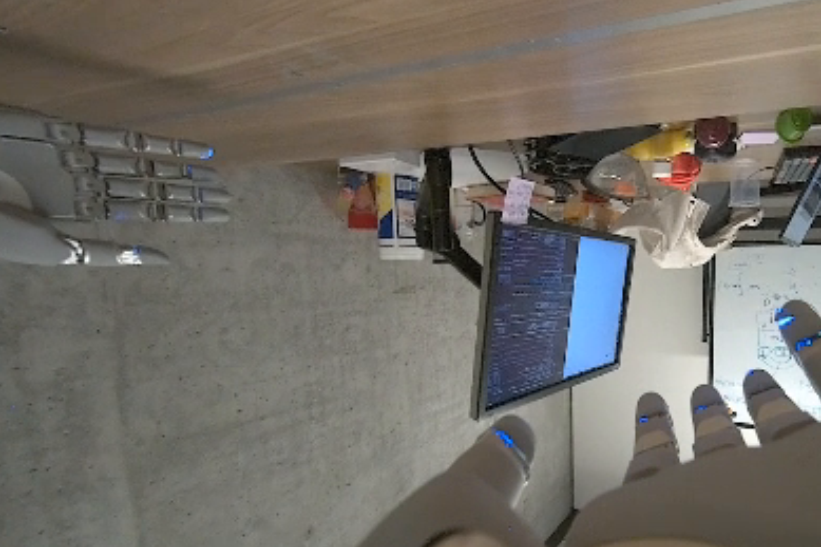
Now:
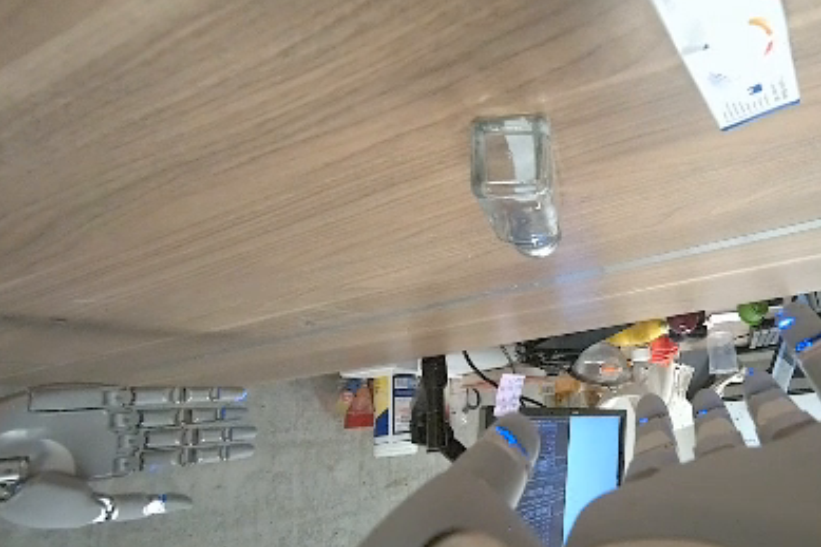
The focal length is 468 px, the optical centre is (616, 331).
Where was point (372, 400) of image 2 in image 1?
[374, 200]
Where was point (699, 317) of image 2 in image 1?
[731, 130]
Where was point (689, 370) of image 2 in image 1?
[705, 206]
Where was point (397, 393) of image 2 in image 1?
[400, 195]
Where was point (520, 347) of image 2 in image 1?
[531, 148]
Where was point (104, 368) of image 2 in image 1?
[77, 118]
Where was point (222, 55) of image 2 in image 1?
out of view
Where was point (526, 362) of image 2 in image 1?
[537, 171]
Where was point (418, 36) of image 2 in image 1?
out of view
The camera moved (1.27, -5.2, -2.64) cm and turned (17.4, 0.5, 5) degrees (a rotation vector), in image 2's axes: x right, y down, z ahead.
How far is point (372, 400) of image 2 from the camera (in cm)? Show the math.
In image 1: (374, 200)
Lens distortion: small, but non-square pixels can throw off triangulation
Depth: about 123.7 cm
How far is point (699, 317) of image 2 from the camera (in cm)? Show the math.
In image 1: (731, 130)
Lens distortion: small, but non-square pixels can throw off triangulation
Depth: about 84.5 cm
